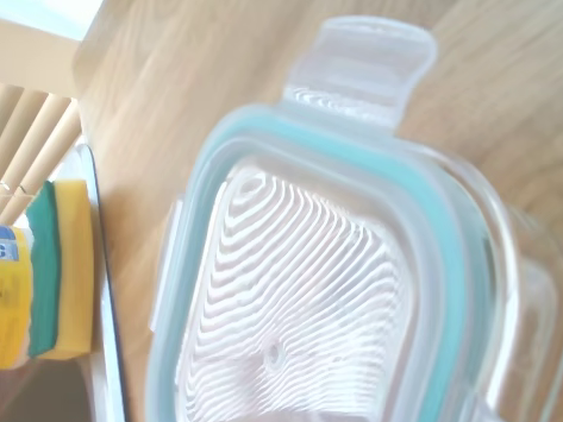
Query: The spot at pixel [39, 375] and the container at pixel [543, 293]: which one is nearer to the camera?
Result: the container at pixel [543, 293]
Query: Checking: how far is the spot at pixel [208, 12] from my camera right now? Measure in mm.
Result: 370 mm
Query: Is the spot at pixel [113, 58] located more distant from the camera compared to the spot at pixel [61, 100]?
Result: no
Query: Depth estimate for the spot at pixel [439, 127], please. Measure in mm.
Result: 236 mm
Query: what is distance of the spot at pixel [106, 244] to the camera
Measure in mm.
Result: 442 mm
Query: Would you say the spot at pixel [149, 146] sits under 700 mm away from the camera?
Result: yes
